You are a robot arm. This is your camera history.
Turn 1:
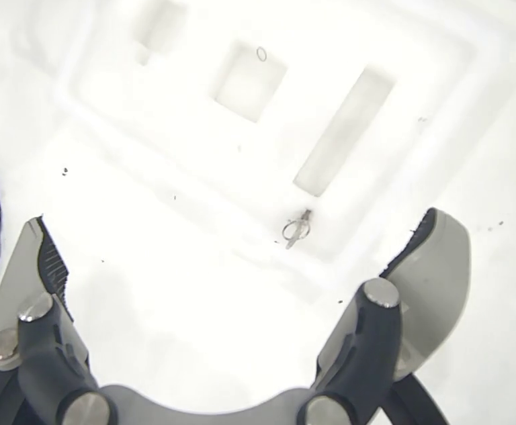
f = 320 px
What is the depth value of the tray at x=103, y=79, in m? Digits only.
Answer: 0.264
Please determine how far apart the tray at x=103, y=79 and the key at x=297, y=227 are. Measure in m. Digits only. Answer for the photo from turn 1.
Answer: 0.209
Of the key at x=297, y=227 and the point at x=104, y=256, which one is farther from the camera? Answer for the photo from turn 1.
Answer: point at x=104, y=256
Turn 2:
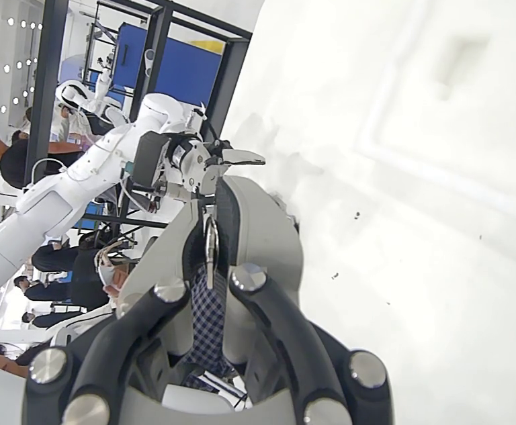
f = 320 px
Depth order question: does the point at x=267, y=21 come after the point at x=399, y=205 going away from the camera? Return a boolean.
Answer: True
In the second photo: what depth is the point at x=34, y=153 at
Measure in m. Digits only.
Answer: 0.931
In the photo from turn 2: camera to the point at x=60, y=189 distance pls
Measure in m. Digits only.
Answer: 0.526
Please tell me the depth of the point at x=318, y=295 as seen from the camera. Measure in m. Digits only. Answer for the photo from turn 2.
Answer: 0.449
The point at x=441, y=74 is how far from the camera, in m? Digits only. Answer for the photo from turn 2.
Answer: 0.304
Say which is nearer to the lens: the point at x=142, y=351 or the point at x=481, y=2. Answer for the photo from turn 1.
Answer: point at x=481, y=2
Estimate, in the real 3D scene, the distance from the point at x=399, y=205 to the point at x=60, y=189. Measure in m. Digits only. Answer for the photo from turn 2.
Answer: 0.528
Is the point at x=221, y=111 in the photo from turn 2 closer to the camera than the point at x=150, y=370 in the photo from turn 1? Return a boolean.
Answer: False
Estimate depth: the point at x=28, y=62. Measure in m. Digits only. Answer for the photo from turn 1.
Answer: 0.316
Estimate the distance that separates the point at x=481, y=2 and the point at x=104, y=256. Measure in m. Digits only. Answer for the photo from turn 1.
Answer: 0.381
